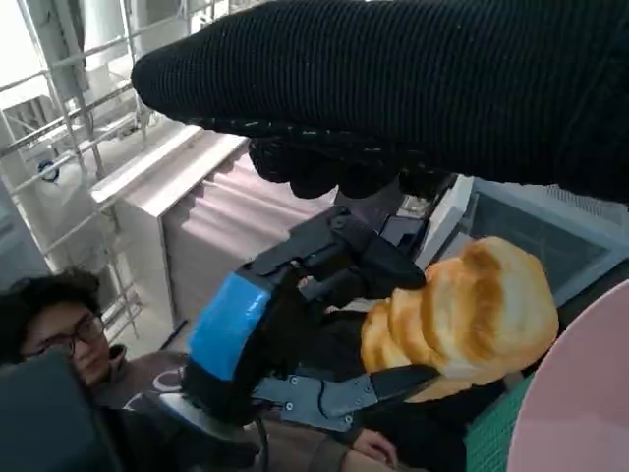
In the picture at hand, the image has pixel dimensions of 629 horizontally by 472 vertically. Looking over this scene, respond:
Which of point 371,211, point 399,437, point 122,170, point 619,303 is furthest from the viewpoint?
point 122,170

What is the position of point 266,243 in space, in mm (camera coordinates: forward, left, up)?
(3587, 421, -80)

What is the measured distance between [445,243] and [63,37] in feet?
8.438

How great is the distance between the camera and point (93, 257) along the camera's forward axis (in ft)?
11.874

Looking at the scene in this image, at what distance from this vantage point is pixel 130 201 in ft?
10.796

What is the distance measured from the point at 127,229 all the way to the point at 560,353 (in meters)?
3.877

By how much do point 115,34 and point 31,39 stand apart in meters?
0.618

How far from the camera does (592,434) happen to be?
10.55 inches

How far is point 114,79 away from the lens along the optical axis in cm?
306.5

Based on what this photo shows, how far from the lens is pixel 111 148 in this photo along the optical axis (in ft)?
10.569

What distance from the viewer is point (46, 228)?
290.6 centimetres

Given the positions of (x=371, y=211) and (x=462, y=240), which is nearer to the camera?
(x=462, y=240)

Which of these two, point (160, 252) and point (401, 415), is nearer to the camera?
point (401, 415)

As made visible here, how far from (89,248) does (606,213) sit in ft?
12.233

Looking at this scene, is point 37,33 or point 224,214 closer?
point 37,33

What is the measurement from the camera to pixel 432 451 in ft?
3.675

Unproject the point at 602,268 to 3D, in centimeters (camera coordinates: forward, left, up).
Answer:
(173.0, -127.6, -15.1)

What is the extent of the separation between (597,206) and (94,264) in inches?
151.49

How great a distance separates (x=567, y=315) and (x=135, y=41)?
11.043 ft

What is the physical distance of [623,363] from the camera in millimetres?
273

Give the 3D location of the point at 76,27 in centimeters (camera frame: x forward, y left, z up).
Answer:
(247.9, 149.5, 130.8)

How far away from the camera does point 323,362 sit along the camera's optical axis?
4.169 ft

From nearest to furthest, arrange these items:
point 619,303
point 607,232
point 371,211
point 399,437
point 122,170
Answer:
point 619,303
point 399,437
point 607,232
point 371,211
point 122,170
